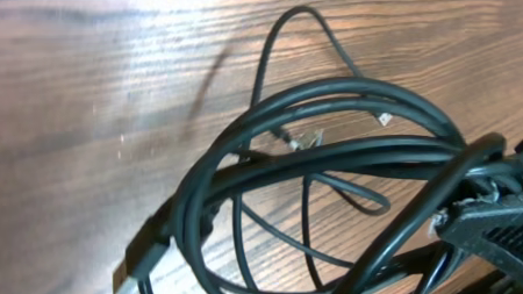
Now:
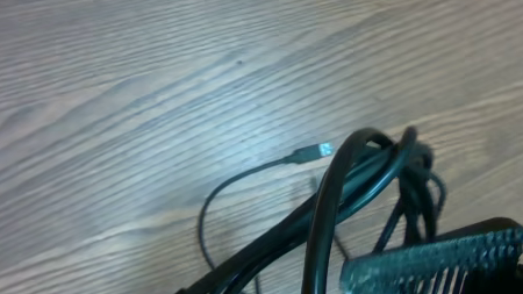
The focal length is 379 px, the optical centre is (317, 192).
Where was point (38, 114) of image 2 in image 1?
out of view
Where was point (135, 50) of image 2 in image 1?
out of view
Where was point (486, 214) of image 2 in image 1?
[480, 90]
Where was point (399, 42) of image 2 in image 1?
out of view
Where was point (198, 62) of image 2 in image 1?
out of view
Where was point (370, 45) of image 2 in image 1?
out of view
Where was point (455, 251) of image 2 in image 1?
moved
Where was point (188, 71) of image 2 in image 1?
out of view
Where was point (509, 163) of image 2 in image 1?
[514, 38]
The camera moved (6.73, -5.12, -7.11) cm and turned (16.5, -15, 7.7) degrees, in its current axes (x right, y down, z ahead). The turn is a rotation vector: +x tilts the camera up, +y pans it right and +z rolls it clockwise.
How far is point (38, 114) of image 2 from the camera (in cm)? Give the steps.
Same point in image 1: out of view, so can't triangulate
Depth by eye ≈ 31.1 cm
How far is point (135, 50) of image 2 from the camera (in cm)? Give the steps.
Same point in image 1: out of view, so can't triangulate
Depth by eye ≈ 33.2 cm
